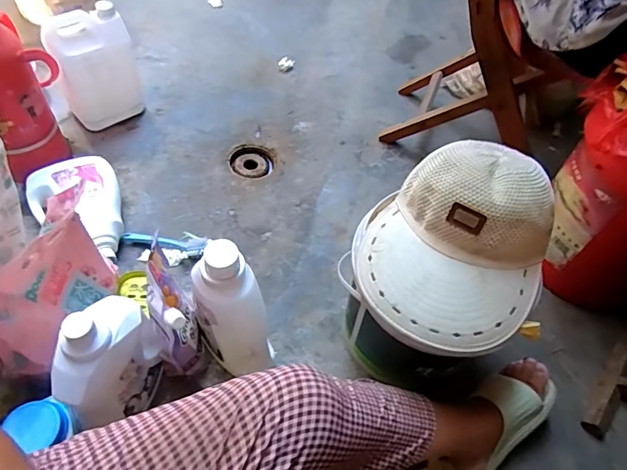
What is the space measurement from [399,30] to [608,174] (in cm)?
96.0

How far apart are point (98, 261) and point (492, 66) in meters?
0.813

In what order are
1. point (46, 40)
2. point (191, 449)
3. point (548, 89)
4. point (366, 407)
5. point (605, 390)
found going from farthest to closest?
point (548, 89) → point (46, 40) → point (605, 390) → point (366, 407) → point (191, 449)

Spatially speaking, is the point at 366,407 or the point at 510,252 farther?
the point at 510,252

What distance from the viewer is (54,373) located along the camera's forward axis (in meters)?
0.533

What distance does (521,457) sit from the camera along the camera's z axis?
0.731 meters

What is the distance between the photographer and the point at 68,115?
1136 millimetres

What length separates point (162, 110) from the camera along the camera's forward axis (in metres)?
1.209

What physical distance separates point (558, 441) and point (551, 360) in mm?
146

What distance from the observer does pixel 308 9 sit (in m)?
1.557

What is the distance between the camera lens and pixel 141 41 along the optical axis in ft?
4.391

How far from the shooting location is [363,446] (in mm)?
491

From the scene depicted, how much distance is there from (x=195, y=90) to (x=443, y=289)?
99.7 centimetres

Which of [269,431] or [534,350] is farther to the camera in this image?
[534,350]

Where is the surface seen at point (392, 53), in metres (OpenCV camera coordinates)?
(0.242, -0.552, 1.367)

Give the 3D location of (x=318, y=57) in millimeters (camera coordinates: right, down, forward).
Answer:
(17, -557, 1406)

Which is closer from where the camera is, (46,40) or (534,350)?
(534,350)

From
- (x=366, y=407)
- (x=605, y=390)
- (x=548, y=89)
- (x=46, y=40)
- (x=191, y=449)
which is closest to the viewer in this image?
(x=191, y=449)

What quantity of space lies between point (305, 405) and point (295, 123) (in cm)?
91.8

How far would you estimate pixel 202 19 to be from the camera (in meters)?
1.471

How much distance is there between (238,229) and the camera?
100.0cm

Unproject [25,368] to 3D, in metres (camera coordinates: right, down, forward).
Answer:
(-0.427, 0.198, 0.665)

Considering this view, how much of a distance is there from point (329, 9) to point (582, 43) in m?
1.002
